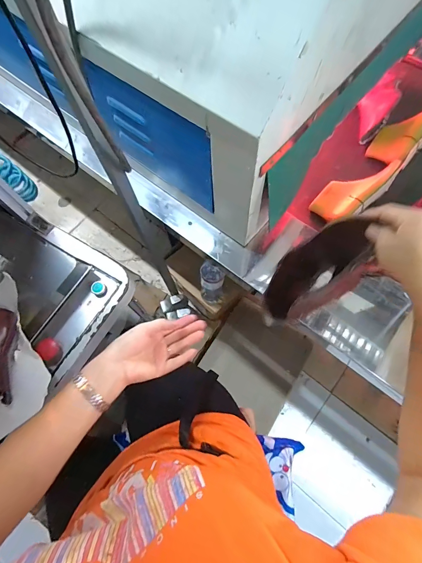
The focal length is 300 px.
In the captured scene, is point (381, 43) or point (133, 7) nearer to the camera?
point (133, 7)

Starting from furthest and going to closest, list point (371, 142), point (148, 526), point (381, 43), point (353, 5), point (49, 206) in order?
point (49, 206) → point (371, 142) → point (381, 43) → point (353, 5) → point (148, 526)

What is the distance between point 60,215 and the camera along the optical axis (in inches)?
68.33

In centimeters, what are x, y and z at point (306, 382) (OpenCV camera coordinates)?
(43.6, 46.1, 135.4)

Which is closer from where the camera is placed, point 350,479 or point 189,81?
point 189,81

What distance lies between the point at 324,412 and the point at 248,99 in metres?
1.307

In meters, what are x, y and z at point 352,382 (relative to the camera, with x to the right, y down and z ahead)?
(0.631, 0.450, 1.321)

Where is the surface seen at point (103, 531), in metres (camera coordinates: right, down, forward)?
(-0.103, 0.238, 0.282)

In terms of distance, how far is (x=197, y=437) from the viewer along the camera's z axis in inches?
18.29

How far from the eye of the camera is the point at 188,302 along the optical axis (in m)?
1.405

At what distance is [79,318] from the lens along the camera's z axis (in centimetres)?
60.3

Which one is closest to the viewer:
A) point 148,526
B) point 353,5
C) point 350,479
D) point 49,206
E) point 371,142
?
point 148,526

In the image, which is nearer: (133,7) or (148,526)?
(148,526)

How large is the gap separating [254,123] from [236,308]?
1.055 m

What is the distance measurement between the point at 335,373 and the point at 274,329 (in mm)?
334

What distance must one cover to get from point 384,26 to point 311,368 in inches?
47.42

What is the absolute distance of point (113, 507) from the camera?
32.1 centimetres

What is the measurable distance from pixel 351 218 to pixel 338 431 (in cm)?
122.3

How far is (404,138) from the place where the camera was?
0.844m

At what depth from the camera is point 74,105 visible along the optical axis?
1.576 feet

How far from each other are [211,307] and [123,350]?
2.690 ft

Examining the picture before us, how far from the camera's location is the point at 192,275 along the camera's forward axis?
4.353 ft

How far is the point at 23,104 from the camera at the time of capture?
3.172 ft
